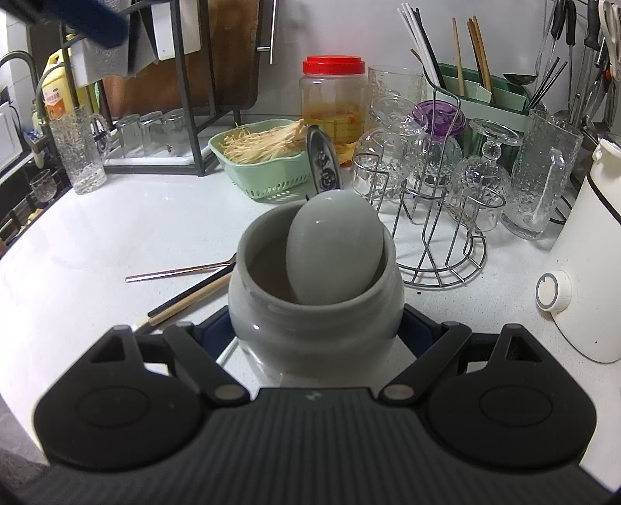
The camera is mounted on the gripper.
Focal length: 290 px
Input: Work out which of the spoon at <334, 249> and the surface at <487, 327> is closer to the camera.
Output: Going with the spoon at <334, 249>.
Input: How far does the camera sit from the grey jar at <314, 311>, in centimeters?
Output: Looks like 8 cm.
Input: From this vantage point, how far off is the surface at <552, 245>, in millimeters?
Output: Around 290 mm.
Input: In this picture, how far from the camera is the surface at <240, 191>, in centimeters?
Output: Around 38 cm.
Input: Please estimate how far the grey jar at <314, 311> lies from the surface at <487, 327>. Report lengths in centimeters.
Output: 21 cm
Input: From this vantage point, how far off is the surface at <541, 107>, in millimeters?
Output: I'd say 284 mm.
